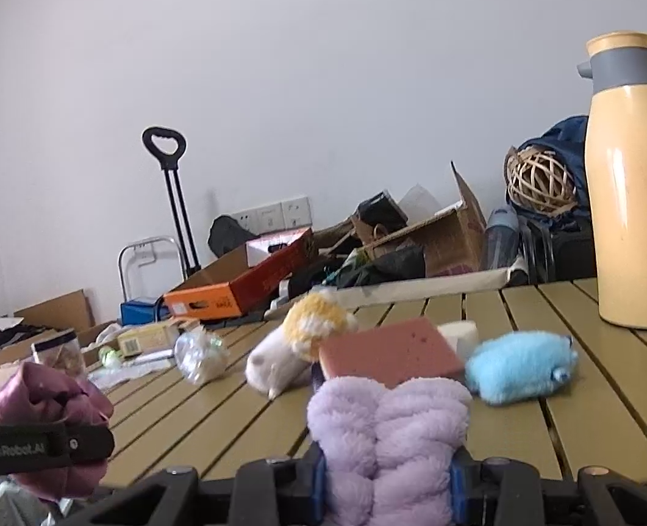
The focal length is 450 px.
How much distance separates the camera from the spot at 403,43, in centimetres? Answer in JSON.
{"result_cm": 123.3}
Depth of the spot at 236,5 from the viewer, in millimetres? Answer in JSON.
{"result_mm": 1360}
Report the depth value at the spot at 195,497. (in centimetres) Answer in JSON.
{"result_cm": 8.2}
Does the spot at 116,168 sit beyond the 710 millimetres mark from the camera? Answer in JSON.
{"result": true}
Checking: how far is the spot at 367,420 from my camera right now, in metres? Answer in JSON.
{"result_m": 0.113}
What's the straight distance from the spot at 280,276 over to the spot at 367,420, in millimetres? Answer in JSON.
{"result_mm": 904}
